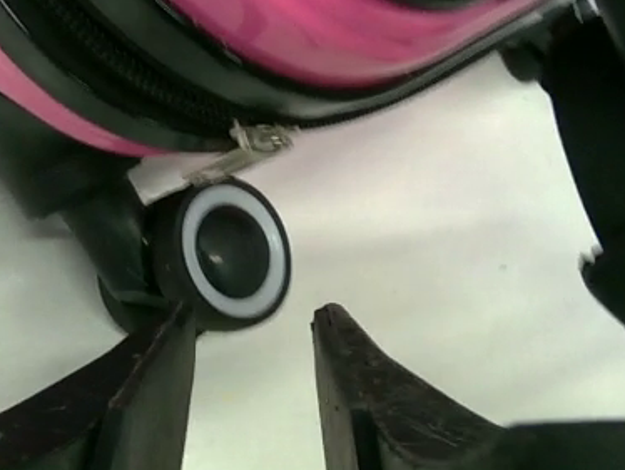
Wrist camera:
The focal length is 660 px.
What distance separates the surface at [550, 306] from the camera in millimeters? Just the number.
433
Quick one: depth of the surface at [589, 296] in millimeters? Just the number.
469
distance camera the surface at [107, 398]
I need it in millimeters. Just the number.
89
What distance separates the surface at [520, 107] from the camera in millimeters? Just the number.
456
